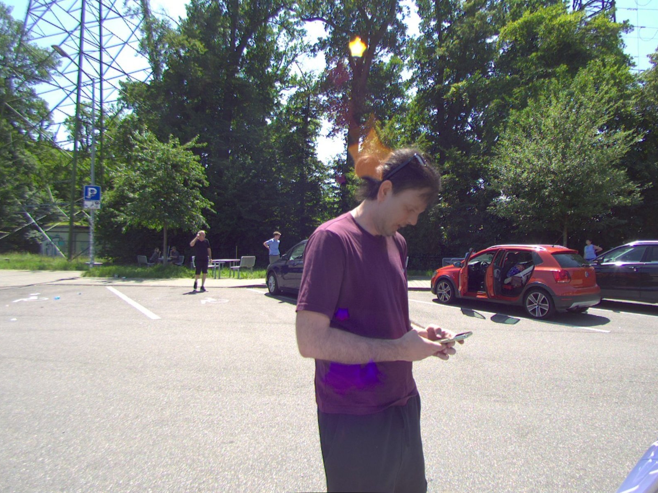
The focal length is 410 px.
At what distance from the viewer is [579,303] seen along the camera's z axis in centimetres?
788

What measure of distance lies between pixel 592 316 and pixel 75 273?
19.5m

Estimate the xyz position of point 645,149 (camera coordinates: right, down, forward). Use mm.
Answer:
(16594, -4917, 20963)

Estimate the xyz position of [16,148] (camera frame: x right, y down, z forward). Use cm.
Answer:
(-3409, -1030, 4531)

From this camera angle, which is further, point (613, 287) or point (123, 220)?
point (123, 220)

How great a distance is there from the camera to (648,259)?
29.5ft

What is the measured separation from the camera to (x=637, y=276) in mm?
9131

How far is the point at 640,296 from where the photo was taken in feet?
29.9

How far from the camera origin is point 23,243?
4703 cm

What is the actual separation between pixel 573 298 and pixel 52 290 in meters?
13.9

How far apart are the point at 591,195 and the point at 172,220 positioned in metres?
16.7

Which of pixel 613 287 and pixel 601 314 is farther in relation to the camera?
pixel 613 287

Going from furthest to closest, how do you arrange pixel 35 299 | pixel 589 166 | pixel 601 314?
pixel 589 166
pixel 35 299
pixel 601 314

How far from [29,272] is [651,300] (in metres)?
22.9

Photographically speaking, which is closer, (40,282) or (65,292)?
(65,292)

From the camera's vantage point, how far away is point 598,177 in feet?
50.8

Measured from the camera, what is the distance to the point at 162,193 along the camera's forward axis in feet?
59.8

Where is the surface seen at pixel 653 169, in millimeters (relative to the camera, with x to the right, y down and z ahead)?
(15834, -3646, 19501)

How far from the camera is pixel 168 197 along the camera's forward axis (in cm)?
1816

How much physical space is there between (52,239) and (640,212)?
45.3 m

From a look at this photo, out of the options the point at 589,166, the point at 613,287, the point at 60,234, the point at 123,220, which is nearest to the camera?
the point at 613,287

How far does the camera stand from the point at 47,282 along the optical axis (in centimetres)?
1458

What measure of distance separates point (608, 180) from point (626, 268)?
7.28m
